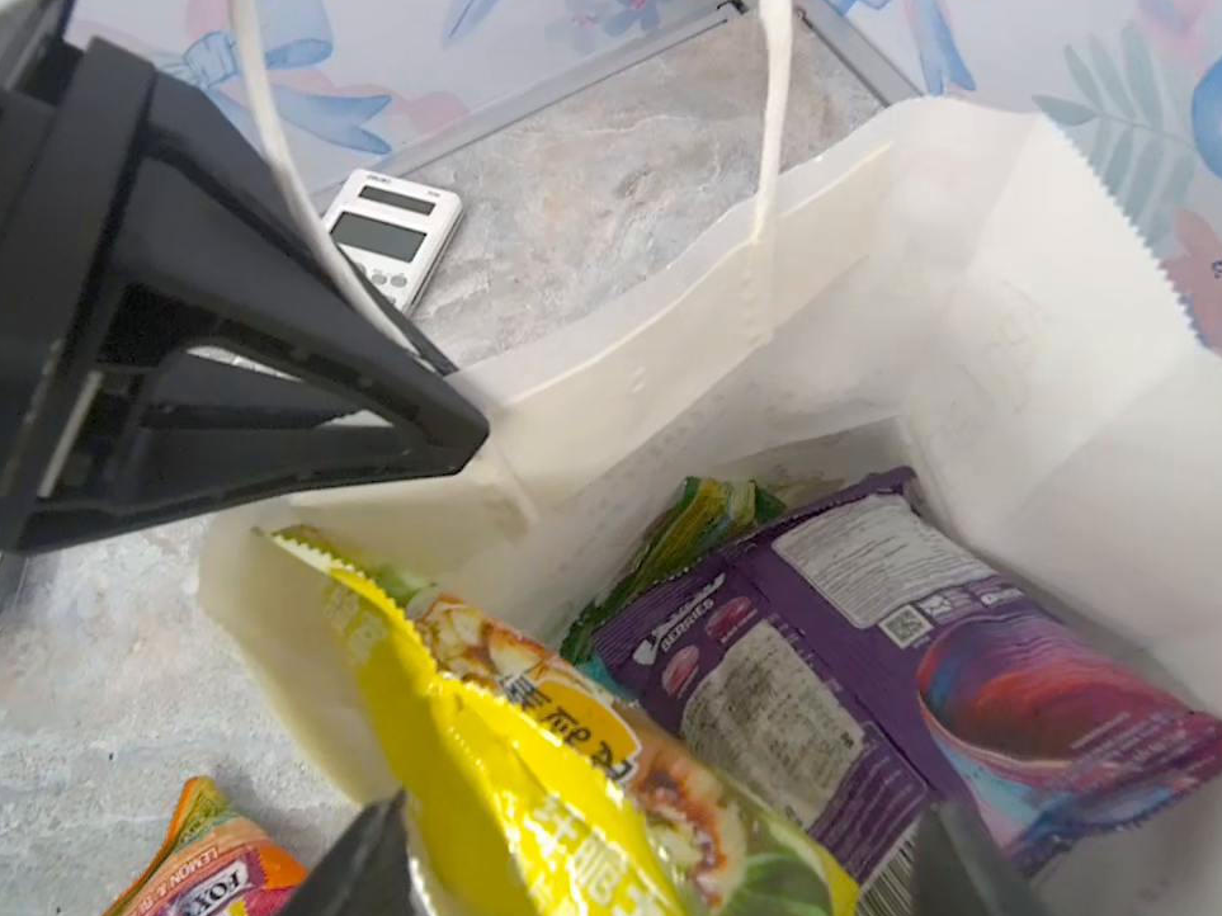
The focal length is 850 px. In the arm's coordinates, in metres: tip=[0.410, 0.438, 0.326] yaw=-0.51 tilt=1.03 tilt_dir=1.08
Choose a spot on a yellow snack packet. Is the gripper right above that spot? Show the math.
Yellow snack packet: pixel (613, 858)
Spot straight below the gripper: (660, 877)
Gap right in the picture ~ -0.007 m
Gap up in the picture ~ 0.003 m
Picture right, in the arm's axes = (cos(yaw), sin(yaw)) = (cos(-0.51), sin(-0.51)) = (0.873, -0.488)
Picture up, in the arm's axes = (-sin(yaw), cos(yaw)) = (0.488, 0.873)
Move = gap right * picture right + gap up * picture up = -0.007 * (0.873, -0.488) + 0.003 * (0.488, 0.873) = (-0.005, 0.006) m
Target = tip + move = (0.410, 0.438) + (-0.005, 0.006) = (0.405, 0.444) m
Length of the move = sqrt((-0.005)**2 + 0.006**2) = 0.008 m
Lined up (within 0.02 m)? 0.008 < 0.02, so yes
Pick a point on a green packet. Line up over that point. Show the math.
Green packet: pixel (715, 509)
Spot straight below the gripper: (660, 877)
Gap right in the picture ~ 0.018 m
Gap up in the picture ~ 0.122 m
Picture right, in the arm's axes = (cos(yaw), sin(yaw)) = (cos(-0.51), sin(-0.51)) = (0.873, -0.488)
Picture up, in the arm's axes = (-sin(yaw), cos(yaw)) = (0.488, 0.873)
Move = gap right * picture right + gap up * picture up = 0.018 * (0.873, -0.488) + 0.122 * (0.488, 0.873) = (0.075, 0.098) m
Target = tip + move = (0.410, 0.438) + (0.075, 0.098) = (0.485, 0.536) m
Length of the move = sqrt(0.075**2 + 0.098**2) = 0.123 m
Lined up before moving (within 0.02 m)? 0.123 >= 0.02, so no
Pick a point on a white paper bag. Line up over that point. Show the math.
White paper bag: pixel (925, 308)
Spot straight below the gripper: (660, 877)
Gap right in the picture ~ 0.079 m
Gap up in the picture ~ 0.142 m
Picture right, in the arm's axes = (cos(yaw), sin(yaw)) = (cos(-0.51), sin(-0.51)) = (0.873, -0.488)
Picture up, in the arm's axes = (-sin(yaw), cos(yaw)) = (0.488, 0.873)
Move = gap right * picture right + gap up * picture up = 0.079 * (0.873, -0.488) + 0.142 * (0.488, 0.873) = (0.138, 0.085) m
Target = tip + move = (0.410, 0.438) + (0.138, 0.085) = (0.548, 0.523) m
Length of the move = sqrt(0.138**2 + 0.085**2) = 0.162 m
Lined up before moving (within 0.02 m)? 0.162 >= 0.02, so no
